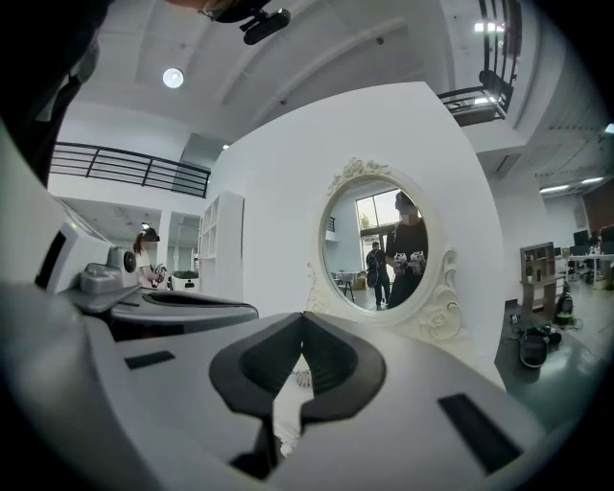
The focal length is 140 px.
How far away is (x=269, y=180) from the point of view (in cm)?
111.1

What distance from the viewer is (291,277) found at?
832 millimetres

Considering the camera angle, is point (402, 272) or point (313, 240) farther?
point (313, 240)

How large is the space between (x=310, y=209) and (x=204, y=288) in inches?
64.19

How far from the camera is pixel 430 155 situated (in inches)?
15.77

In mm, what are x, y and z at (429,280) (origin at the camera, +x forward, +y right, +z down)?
(383, 402, 124)

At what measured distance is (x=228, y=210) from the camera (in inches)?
51.32

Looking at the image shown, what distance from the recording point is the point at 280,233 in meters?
0.937

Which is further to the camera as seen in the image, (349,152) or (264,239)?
(264,239)

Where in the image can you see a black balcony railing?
(125,166)

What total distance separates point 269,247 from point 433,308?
3.162ft

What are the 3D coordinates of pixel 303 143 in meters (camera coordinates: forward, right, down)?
(0.879, -0.020, -0.681)

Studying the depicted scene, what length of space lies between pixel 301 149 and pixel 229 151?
2202 millimetres

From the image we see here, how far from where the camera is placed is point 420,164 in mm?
425

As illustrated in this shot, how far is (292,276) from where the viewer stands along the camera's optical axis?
32.54 inches

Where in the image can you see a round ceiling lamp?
[172,77]

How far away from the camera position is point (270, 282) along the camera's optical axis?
3.189 feet

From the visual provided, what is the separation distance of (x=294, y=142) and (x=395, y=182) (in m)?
0.826

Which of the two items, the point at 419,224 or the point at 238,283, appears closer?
the point at 419,224
